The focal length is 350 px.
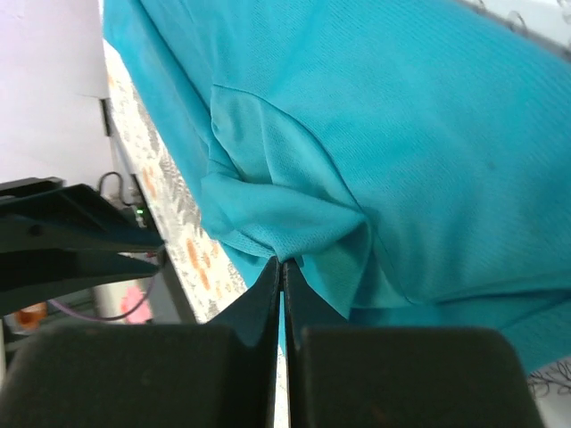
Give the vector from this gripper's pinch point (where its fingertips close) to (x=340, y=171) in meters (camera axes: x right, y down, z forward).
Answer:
(0.026, -0.040, 0.009)

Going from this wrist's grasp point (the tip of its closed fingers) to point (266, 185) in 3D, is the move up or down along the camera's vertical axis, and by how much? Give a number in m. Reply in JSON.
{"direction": "up", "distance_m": 0.036}

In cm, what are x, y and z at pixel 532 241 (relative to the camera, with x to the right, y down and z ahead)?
(6.9, 0.7, 9.7)

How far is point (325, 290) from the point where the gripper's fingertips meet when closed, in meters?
0.027

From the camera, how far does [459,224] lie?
11.6 cm

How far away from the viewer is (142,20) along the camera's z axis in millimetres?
348

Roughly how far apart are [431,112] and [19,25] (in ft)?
2.580

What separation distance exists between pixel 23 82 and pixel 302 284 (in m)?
0.829

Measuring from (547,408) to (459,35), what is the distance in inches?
4.70

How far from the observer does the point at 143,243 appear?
25.1 centimetres

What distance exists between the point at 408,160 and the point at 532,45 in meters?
0.049

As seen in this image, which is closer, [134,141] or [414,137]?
[414,137]

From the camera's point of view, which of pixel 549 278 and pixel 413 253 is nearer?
pixel 549 278

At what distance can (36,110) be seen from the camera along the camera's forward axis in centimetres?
73.3

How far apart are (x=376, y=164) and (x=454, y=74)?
0.144 feet

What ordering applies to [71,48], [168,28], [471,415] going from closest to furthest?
[471,415], [168,28], [71,48]

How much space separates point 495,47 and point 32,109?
0.883 metres

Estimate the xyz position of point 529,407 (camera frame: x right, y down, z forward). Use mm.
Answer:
(20, 16, 29)

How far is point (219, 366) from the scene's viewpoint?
0.034 m

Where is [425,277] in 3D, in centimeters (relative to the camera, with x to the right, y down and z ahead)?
(5.2, 2.3, 13.1)

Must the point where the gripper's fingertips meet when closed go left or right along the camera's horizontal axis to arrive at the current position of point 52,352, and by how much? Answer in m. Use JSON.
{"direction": "left", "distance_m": 0.020}

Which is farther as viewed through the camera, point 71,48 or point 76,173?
point 76,173

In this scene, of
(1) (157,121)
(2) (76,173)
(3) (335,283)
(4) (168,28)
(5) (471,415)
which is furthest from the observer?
(2) (76,173)

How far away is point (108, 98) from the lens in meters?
0.795

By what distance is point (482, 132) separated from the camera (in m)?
0.104

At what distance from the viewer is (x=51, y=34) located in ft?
2.130

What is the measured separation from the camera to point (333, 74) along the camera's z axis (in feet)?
0.482
